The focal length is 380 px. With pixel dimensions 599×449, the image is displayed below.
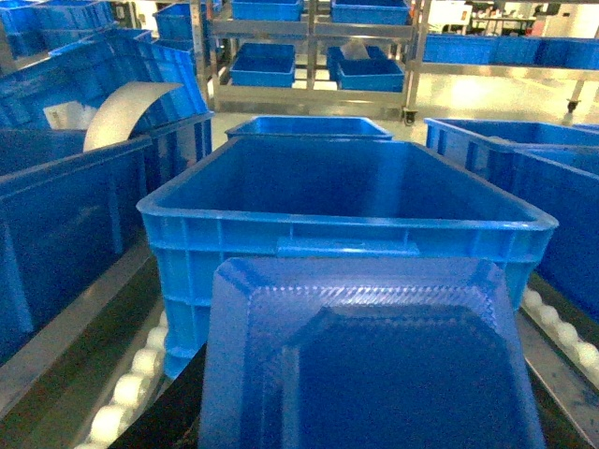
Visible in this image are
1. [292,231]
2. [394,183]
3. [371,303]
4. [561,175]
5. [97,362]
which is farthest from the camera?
[394,183]

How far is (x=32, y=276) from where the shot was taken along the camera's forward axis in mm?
384

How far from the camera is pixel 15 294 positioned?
36.1 cm

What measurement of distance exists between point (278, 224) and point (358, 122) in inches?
34.66

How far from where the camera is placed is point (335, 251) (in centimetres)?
27.0

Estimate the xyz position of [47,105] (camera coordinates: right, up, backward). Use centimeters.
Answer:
(-47.4, 23.4, -68.3)

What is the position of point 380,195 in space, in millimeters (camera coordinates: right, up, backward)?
(131, 71, -693)

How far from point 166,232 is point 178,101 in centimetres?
66.2

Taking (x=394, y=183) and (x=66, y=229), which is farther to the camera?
(x=394, y=183)

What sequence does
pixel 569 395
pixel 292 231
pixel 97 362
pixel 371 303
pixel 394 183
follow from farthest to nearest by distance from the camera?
pixel 394 183, pixel 97 362, pixel 569 395, pixel 292 231, pixel 371 303

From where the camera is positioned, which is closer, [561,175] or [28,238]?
[28,238]

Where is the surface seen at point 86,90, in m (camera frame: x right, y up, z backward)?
(-0.395, 0.256, -0.669)

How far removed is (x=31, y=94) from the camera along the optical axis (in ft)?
2.21

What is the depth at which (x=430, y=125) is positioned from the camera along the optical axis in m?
1.03

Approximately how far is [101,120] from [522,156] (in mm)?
683

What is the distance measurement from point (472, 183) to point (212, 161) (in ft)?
0.99

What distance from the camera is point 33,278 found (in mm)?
386

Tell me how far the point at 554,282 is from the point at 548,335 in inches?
4.21

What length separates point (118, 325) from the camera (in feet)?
1.40

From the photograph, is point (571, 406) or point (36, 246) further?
point (36, 246)

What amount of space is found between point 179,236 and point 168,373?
0.14 meters

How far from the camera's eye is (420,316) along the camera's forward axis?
72 millimetres

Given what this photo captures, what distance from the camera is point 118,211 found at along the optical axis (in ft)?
1.79
